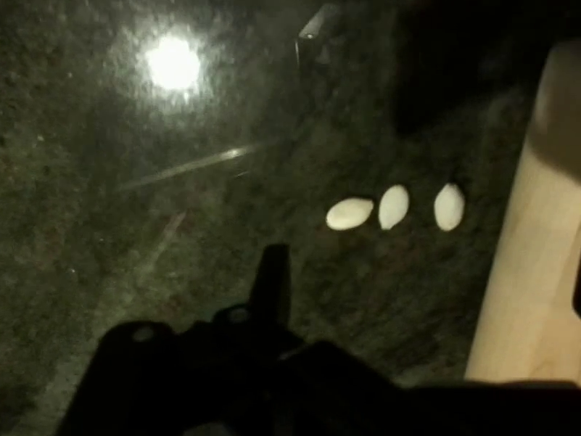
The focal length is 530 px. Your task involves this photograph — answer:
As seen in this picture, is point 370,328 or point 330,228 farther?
point 370,328

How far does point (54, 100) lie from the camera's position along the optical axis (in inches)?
8.95

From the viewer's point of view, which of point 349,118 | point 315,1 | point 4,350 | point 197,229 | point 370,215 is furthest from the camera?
point 4,350

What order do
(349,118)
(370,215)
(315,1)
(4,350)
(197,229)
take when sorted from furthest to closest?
(4,350) > (197,229) > (370,215) > (349,118) > (315,1)

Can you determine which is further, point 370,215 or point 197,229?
point 197,229

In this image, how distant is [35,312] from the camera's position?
301 millimetres

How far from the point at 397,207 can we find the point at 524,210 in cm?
6.6

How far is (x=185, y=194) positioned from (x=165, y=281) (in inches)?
2.13

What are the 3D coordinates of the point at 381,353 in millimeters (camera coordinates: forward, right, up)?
(270, 47, -69)

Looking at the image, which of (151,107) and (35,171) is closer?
(151,107)

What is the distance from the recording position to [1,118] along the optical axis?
23.6 cm

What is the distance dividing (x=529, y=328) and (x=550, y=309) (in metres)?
0.01

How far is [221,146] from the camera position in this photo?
8.92 inches

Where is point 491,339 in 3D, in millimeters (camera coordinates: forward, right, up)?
(193, 74, -45)

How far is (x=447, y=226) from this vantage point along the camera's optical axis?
0.23 metres

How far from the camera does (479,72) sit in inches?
7.51

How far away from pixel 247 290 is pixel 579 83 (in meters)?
0.18

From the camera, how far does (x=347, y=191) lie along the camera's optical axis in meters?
0.23

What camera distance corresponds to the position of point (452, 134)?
0.20 metres

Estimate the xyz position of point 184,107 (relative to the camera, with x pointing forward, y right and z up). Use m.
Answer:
(0.220, -0.043, 0.045)

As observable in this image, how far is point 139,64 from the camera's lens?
21.3cm

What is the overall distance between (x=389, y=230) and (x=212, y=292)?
97 millimetres

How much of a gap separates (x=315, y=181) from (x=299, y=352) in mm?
137
